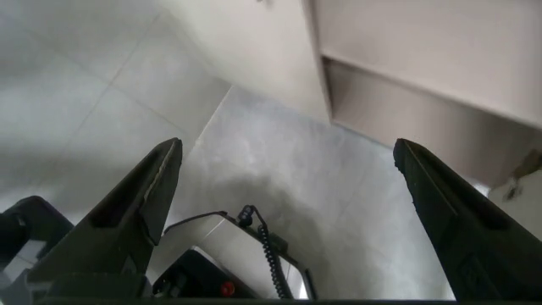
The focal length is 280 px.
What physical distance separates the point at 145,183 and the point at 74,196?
31.35 inches

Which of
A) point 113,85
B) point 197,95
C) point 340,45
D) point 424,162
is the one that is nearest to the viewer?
point 424,162

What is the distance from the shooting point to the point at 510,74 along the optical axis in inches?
14.96

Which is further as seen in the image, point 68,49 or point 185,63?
point 185,63

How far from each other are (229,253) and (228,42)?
1.907 ft

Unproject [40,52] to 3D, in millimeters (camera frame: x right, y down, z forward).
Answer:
(-425, -184, 506)

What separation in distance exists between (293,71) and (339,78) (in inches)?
8.38

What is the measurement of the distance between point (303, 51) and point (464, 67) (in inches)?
9.57

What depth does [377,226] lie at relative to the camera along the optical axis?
2.367ft

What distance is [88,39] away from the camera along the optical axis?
0.558 m

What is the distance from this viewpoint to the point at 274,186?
2.787ft

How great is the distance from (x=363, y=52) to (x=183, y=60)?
520 mm

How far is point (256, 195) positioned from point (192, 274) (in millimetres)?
288

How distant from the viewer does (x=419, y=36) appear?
43.5 cm

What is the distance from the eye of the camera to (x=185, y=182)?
0.957 meters

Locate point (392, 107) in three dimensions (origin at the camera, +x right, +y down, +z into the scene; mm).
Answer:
(298, -108, 673)

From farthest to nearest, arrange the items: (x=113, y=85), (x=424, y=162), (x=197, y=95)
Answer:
(x=197, y=95)
(x=113, y=85)
(x=424, y=162)

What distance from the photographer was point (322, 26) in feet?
1.598

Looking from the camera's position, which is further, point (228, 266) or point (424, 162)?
point (228, 266)

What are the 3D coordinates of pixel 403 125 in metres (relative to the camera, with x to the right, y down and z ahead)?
(0.316, -0.061, 0.655)

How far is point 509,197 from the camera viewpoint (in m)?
0.452

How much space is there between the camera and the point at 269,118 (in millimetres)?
919
